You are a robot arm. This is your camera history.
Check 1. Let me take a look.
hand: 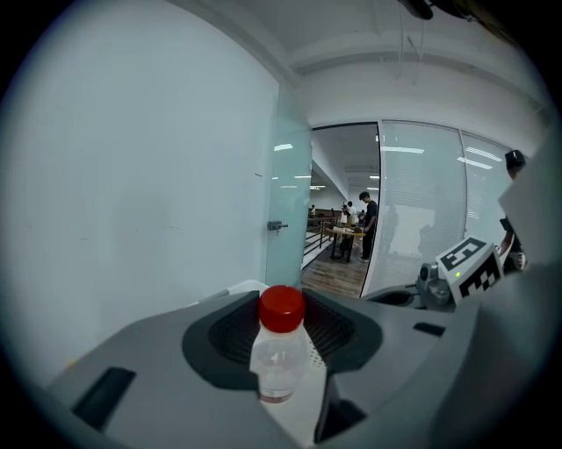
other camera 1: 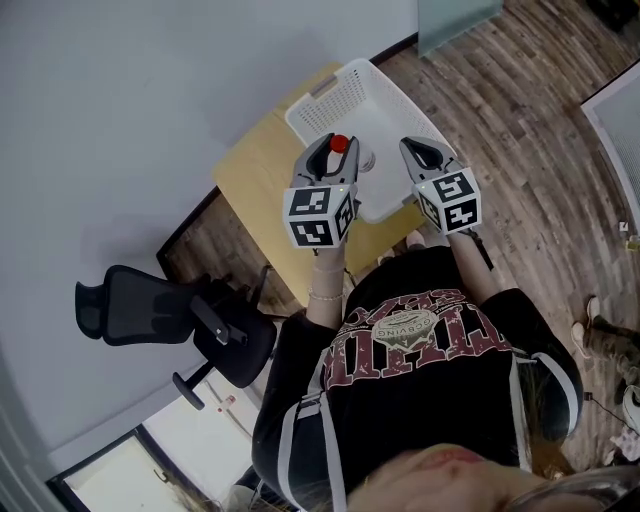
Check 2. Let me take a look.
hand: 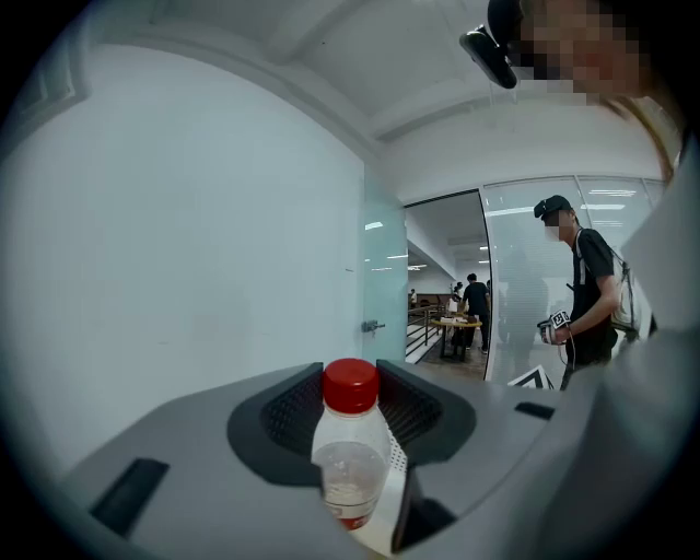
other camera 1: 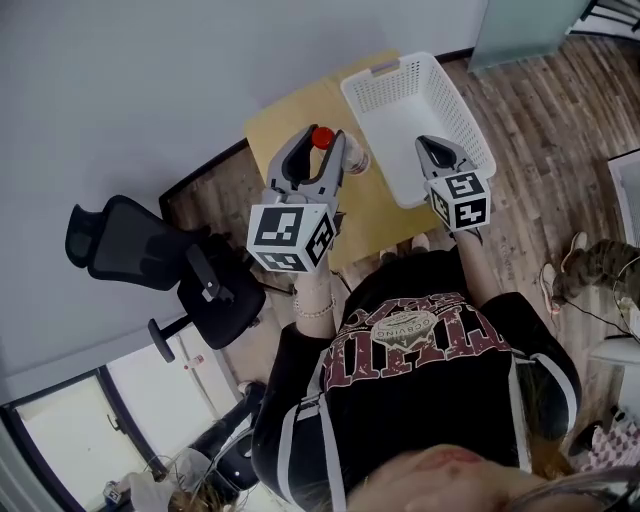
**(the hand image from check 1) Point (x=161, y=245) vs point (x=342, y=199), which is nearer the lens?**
Point (x=161, y=245).

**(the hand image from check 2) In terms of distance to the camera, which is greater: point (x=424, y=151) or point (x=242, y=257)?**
Point (x=424, y=151).

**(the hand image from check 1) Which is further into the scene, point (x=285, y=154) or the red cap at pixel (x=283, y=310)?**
Point (x=285, y=154).

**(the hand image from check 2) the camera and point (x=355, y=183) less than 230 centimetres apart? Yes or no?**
Yes.

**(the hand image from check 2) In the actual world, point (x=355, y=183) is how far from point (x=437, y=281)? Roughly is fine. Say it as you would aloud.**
Three hundred forty-five centimetres.

